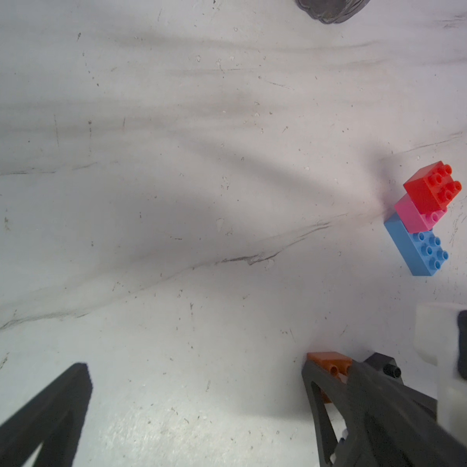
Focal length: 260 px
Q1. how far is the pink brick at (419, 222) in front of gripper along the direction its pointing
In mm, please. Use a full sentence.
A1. Along the tool axis, the pink brick at (419, 222) sits beyond the tool tip by 159 mm.

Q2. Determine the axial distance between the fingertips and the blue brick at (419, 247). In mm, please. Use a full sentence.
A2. In the gripper's forward direction, the gap from the tips to the blue brick at (419, 247) measures 165 mm.

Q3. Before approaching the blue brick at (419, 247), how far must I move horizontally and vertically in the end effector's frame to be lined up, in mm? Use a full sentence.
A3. The gripper should go 198 mm to the right and 45 mm down.

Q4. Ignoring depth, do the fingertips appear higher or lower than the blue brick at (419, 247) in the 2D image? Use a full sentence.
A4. The fingertips are lower in the 2D image.

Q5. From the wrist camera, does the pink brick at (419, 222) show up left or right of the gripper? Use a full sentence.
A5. Horizontally, the pink brick at (419, 222) is offset from the gripper to the right.

